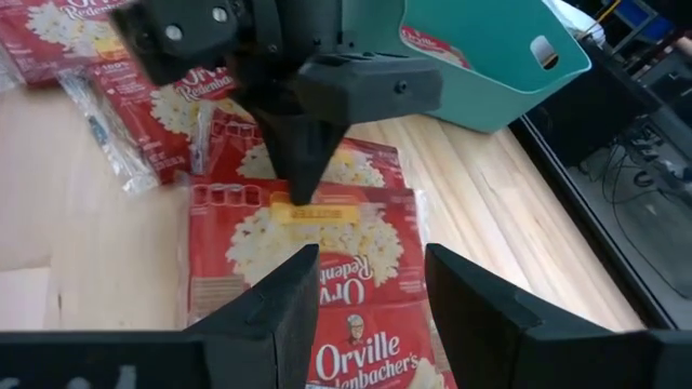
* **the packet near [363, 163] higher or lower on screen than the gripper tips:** higher
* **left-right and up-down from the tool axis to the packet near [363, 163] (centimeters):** right by 0.5; down by 2.2
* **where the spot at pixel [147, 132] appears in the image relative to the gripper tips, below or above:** above
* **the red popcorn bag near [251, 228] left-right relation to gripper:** left
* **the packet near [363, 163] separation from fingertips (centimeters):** 18.8
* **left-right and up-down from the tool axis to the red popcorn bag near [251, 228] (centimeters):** left by 6.5; down by 3.5
